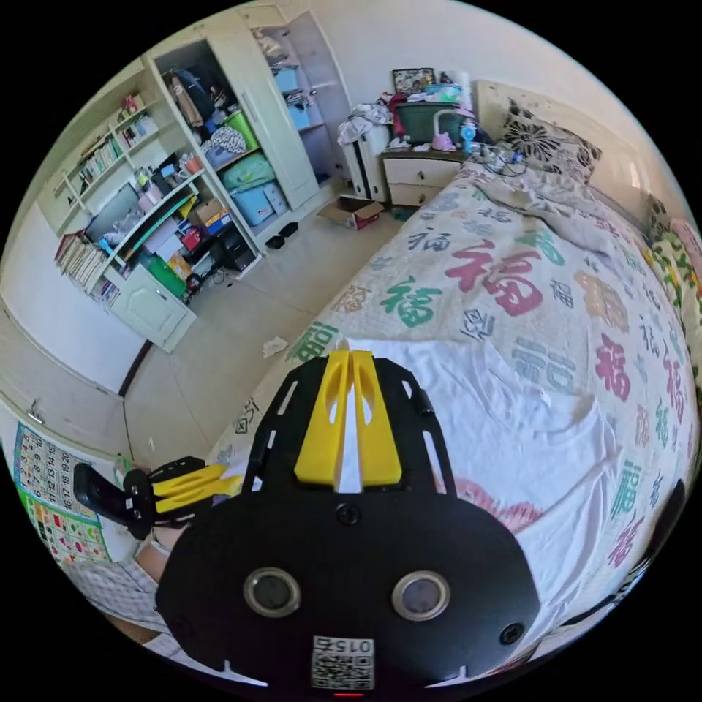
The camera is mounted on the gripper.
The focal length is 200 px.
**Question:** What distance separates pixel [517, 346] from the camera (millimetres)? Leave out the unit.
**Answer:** 255

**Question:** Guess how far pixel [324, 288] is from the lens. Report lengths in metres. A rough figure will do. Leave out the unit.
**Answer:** 1.11

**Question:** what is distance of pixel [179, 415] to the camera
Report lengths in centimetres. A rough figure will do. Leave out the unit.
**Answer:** 96

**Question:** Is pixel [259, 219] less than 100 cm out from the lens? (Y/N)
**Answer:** N

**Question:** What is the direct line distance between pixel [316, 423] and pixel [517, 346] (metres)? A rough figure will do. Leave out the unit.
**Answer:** 0.33

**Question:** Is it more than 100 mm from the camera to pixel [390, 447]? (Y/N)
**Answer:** N

